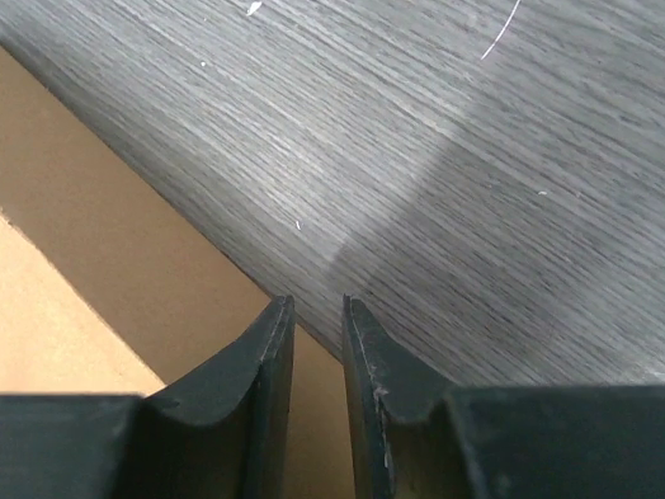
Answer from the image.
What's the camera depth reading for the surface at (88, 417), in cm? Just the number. 3.3
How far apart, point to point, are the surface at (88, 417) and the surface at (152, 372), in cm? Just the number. 10.2
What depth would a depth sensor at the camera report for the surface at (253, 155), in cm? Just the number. 17.9
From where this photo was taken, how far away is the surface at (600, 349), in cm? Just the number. 14.4
